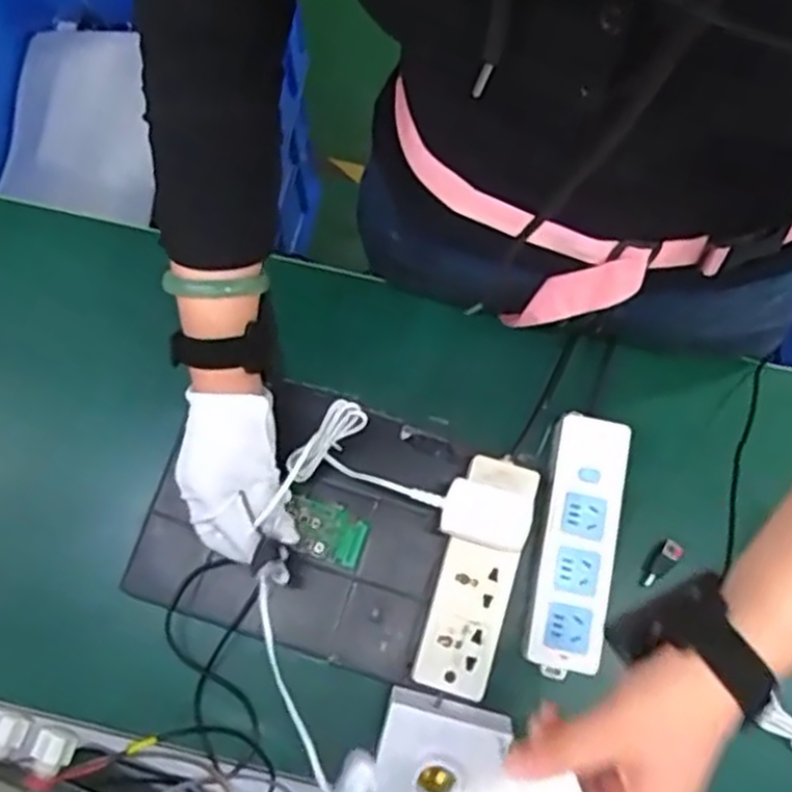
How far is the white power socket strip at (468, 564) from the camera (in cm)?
59.2
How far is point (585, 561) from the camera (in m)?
0.607
